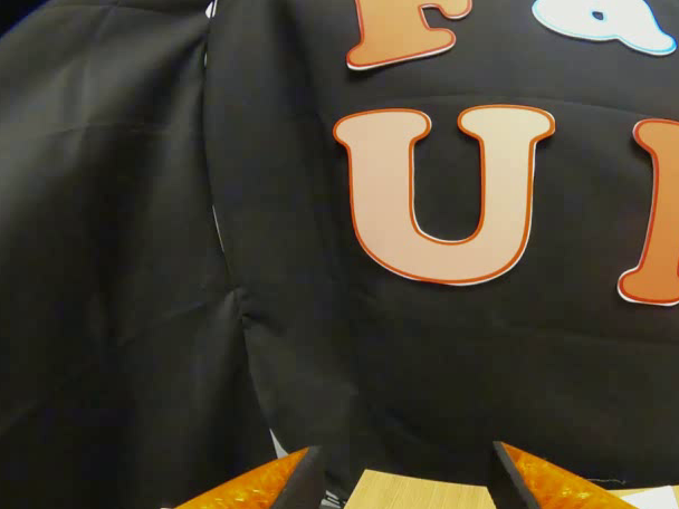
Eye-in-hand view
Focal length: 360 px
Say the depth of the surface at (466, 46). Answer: The image puts the surface at (466, 46) at a depth of 45.3cm.
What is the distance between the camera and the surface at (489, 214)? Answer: The distance from the camera to the surface at (489, 214) is 48.3cm.
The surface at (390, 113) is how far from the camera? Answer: Along the camera's viewing axis, the surface at (390, 113) is 52.9cm out.
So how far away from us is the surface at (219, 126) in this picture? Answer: The z-distance from the camera to the surface at (219, 126) is 64.0cm.
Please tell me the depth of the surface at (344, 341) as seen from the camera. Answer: In camera coordinates, the surface at (344, 341) has a depth of 69.0cm.
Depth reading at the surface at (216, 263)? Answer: The camera is separated from the surface at (216, 263) by 70.0cm.
